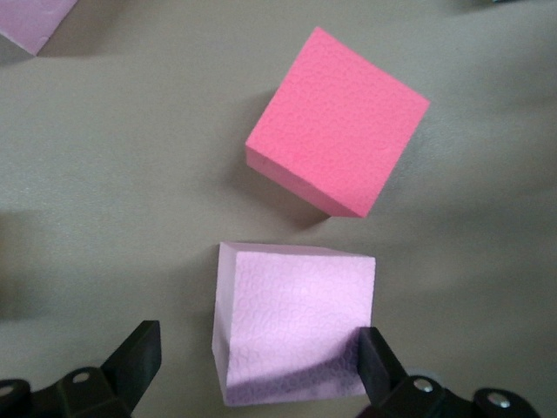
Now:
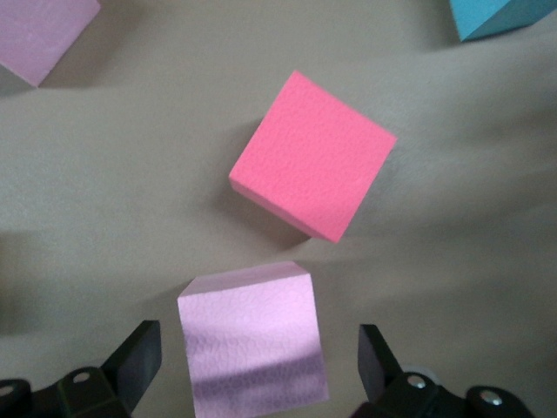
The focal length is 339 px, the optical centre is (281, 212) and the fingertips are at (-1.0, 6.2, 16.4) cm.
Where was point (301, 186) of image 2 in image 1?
[325, 155]
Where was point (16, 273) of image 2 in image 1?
[18, 254]
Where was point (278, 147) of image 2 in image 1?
[299, 112]
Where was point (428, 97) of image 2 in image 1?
[456, 65]
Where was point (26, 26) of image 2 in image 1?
out of view
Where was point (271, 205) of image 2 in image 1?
[291, 176]
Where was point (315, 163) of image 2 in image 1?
[340, 129]
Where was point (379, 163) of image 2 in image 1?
[411, 129]
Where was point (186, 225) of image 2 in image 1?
[197, 203]
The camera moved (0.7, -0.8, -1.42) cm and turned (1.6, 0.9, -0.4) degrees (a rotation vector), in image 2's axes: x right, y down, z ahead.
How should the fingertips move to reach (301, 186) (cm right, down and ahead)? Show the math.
Match in image 1: (325, 155)
Lens distortion: small
Corrected for the turn = (325, 155) rotated by (-1.6, -0.9, 0.4) degrees = (320, 165)
Parallax in y = 165 - 186 = -21 px
Pixels from centre = 165 - 212 = -47 px
Depth = (focal length * move down - pixels from centre * move ahead) / parallax = (339 * (-0.8) - (-47) * (-1.42)) / (-21) = (-271.2 - 66.74) / (-21) = -337.94 / (-21) = 16.1 cm
Right of the camera = (x - centre x) * depth / focal length = (301 - 281) * 16.1 / 339 = 0.9 cm
Down from the camera = (y - centre y) * depth / focal length = (186 - 212) * 16.1 / 339 = -1.2 cm
Offset = (right, down, depth) - fingertips = (0.9, -1.2, 16.1) - (-1.0, 6.2, 16.4) = (1.9, -7.4, -0.3) cm
Between the fingers? no
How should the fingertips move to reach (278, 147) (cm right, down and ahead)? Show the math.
Match in image 1: (299, 112)
Lens distortion: small
Corrected for the turn = (299, 112) rotated by (-1.6, -0.9, 0.4) degrees = (294, 122)
Parallax in y = 122 - 147 = -25 px
Pixels from centre = 122 - 212 = -90 px
Depth = (focal length * move down - pixels from centre * move ahead) / parallax = (339 * (-0.8) - (-90) * (-1.42)) / (-25) = (-271.2 - 127.8) / (-25) = -399 / (-25) = 16.0 cm
Right of the camera = (x - centre x) * depth / focal length = (278 - 281) * 16.0 / 339 = -0.1 cm
Down from the camera = (y - centre y) * depth / focal length = (147 - 212) * 16.0 / 339 = -3.1 cm
Offset = (right, down, depth) - fingertips = (-0.1, -3.1, 16.0) - (-1.0, 6.2, 16.4) = (0.9, -9.3, -0.4) cm
Between the fingers? no
